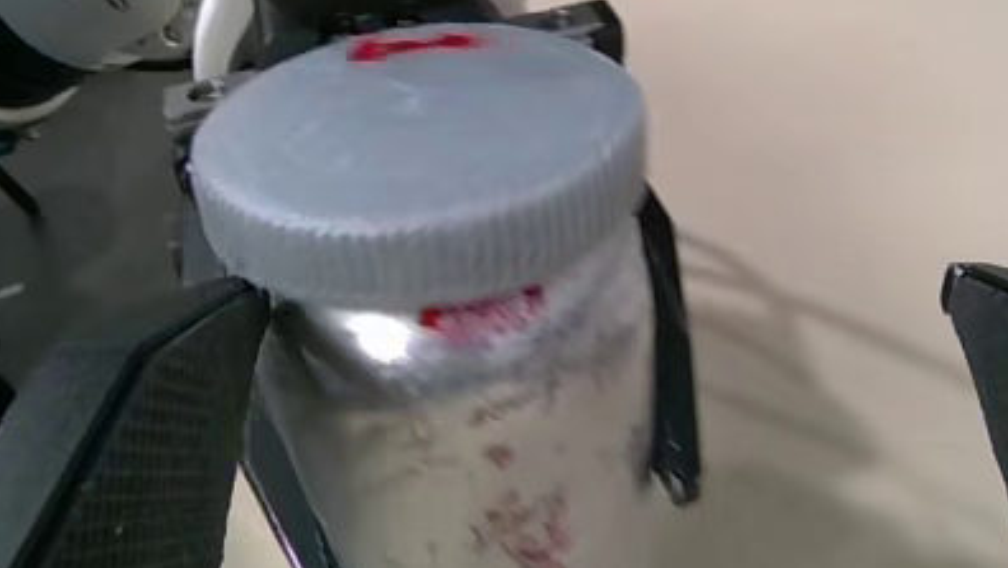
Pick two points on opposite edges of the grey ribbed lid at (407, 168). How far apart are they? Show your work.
True size ≈ 4.3 cm
Endpoints: (197, 194), (642, 140)
Apparent size = √((642 − 197)² + (194 − 140)²) = 448 px
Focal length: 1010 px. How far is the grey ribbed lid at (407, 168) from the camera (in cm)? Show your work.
Depth = focal length × true size ÷ apparent size = 1010 × 4.3 ÷ 448 = 9.7 cm
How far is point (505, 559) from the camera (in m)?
0.104
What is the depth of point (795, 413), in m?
0.276
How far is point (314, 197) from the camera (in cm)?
9.2
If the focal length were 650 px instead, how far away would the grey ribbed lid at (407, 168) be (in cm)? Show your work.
Depth = focal length × true size ÷ apparent size = 650 × 4.3 ÷ 448 = 6.2 cm
